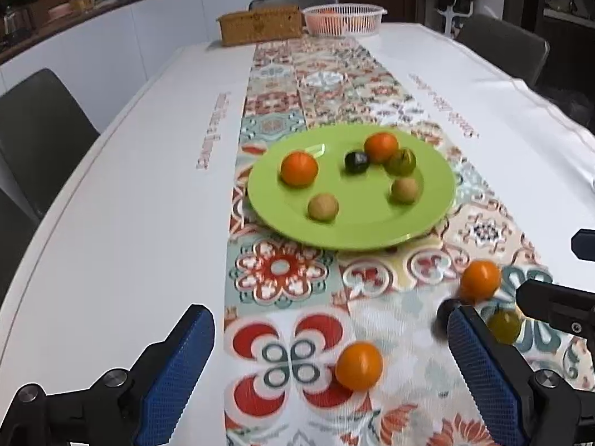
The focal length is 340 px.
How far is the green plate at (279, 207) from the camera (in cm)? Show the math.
Physical span ≈ 21.6 cm
Edge pixels: (245, 187), (456, 187)
Span in pixels = 456 - 245 = 211 px
Depth = focal length · physical span / span in pixels = 340 · 21.6 / 211 = 34.8 cm
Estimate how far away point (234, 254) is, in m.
0.306
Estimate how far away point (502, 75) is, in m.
0.672
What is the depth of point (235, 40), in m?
0.922
